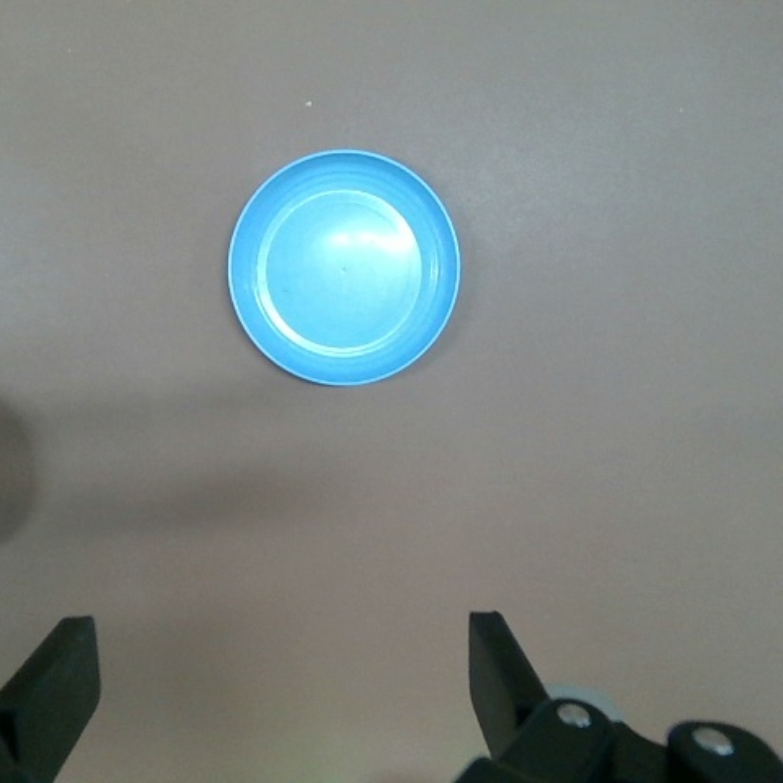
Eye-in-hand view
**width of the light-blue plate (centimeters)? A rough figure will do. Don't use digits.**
Twenty centimetres

